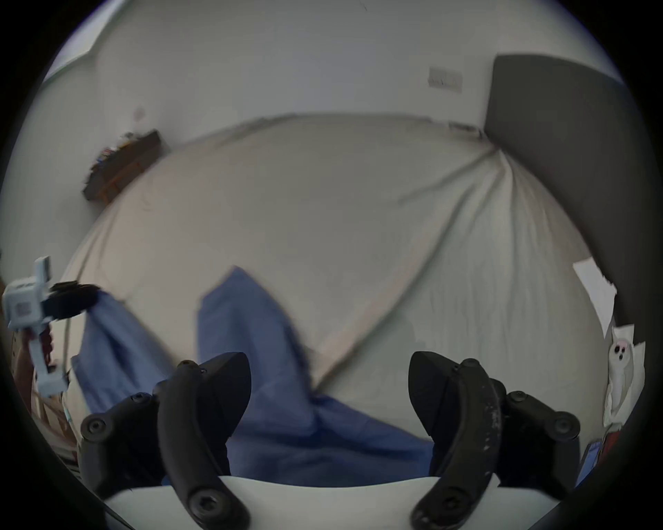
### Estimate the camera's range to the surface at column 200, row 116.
approximately 86.7 cm

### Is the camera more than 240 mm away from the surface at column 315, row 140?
yes

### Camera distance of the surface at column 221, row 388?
approximately 6.6 cm

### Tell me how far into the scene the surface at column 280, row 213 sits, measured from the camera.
approximately 27.8 cm

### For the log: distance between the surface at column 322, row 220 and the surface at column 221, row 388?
approximately 22.7 cm

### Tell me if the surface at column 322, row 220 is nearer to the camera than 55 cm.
yes

